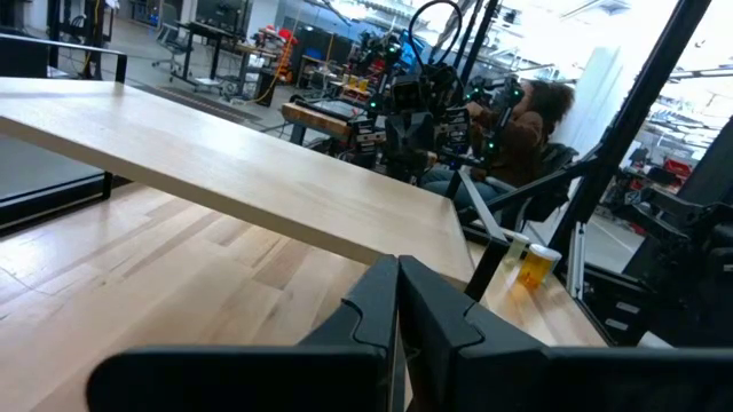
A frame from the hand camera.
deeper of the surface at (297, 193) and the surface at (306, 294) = The surface at (306, 294)
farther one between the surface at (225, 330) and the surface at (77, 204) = The surface at (77, 204)
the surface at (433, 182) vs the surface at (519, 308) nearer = The surface at (519, 308)
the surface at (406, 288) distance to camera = 0.09 m
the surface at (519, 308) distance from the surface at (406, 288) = 0.53 m
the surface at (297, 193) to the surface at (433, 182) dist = 0.50 m
